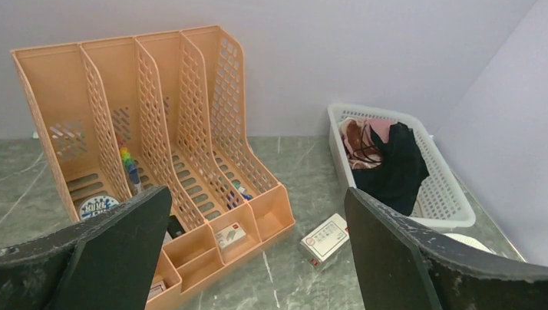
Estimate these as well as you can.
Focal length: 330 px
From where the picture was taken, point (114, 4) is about 545 millimeters away.
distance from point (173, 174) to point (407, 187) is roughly 480 millimeters
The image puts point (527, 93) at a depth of 787 millimeters.
